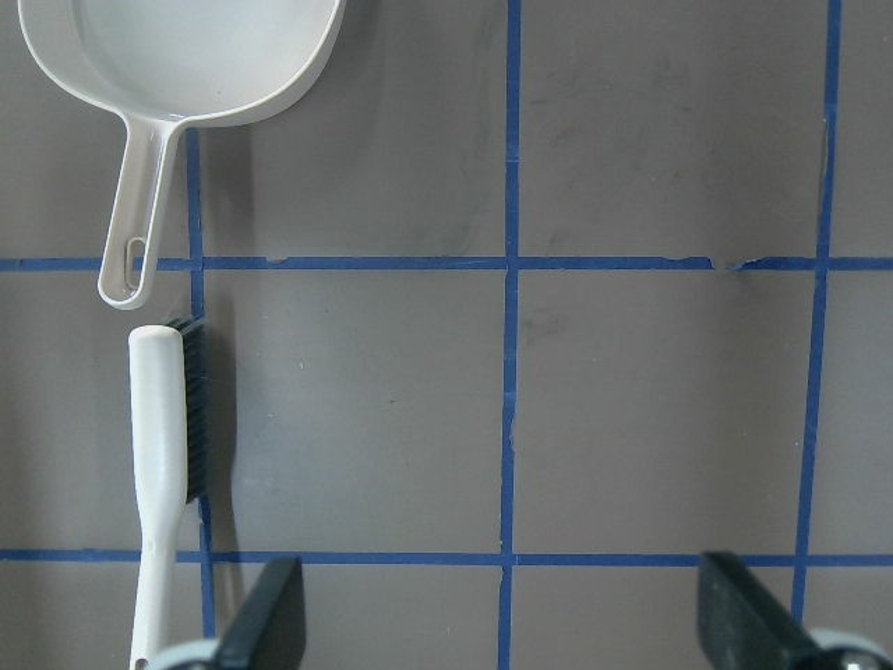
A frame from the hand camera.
- lateral/vertical alignment correction for the dustpan handle
- You'd go 22.8cm to the left and 12.6cm up.
- Forward gap along the tool axis between gripper tips and the dustpan handle?
- About 30.3cm, forward only.
